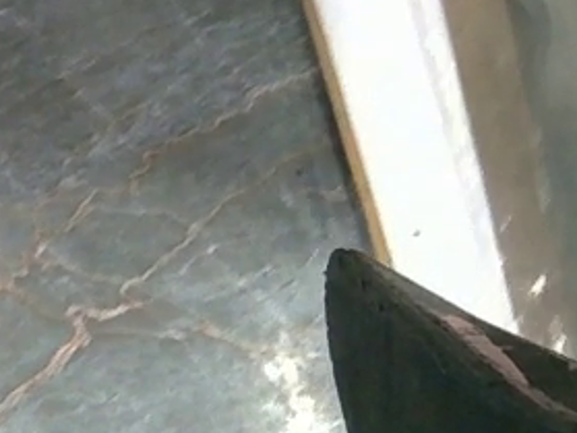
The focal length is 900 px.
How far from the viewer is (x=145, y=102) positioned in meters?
0.143

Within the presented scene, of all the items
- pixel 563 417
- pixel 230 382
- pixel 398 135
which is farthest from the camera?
pixel 230 382

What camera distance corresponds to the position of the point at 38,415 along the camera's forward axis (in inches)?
7.05

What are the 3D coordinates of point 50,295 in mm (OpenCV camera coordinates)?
(-44, 15, 163)

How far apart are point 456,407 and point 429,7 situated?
0.194 feet

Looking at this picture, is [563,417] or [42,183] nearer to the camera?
[563,417]

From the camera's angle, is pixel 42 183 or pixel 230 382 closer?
pixel 42 183

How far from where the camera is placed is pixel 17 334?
0.549 feet

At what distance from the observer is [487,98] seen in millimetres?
144

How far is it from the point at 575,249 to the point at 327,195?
0.135 feet

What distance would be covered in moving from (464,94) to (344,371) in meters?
0.046

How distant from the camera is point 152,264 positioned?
0.161 m

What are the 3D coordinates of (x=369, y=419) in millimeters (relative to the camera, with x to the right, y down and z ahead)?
(10, 29, 134)

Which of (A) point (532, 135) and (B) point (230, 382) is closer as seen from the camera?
(A) point (532, 135)

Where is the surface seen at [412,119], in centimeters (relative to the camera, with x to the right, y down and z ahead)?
(1.8, -1.5, 14.5)

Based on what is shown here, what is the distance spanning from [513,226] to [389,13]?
44 millimetres

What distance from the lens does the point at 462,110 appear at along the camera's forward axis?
5.71 inches

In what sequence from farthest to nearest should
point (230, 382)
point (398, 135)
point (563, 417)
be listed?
point (230, 382)
point (398, 135)
point (563, 417)

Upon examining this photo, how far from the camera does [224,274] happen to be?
0.163 m

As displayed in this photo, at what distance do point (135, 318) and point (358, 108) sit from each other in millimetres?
58

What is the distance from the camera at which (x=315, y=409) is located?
7.14 inches

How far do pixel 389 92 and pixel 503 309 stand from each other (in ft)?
0.156

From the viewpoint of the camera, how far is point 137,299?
6.48 inches
